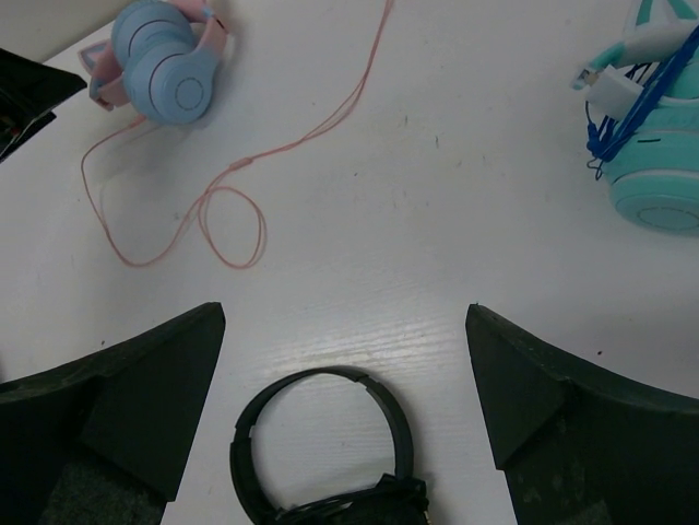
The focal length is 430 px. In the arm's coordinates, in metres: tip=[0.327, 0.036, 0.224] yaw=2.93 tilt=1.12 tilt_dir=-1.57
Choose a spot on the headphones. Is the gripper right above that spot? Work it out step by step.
Headphones: at (397, 502)
Spot straight below the gripper: (459, 334)
Offset right in the picture ≈ -0.044 m
Offset up in the picture ≈ -0.119 m
Picture right, in the arm's axes = (cos(yaw), sin(yaw)) = (cos(2.93), sin(2.93)) = (-0.978, 0.210)
Picture up, in the arm's axes = (-sin(yaw), cos(yaw)) = (-0.210, -0.978)
Move = offset right × picture right + offset up × picture up = -0.044 × (-0.978, 0.210) + (-0.119) × (-0.210, -0.978) = (0.068, 0.107) m
New position = tip + move = (0.327, 0.036) + (0.068, 0.107) = (0.395, 0.143) m
Length of the move = √(0.068² + 0.107²) = 0.127 m
Lined up (within 0.02 m)? 0.127 ≥ 0.02, so no
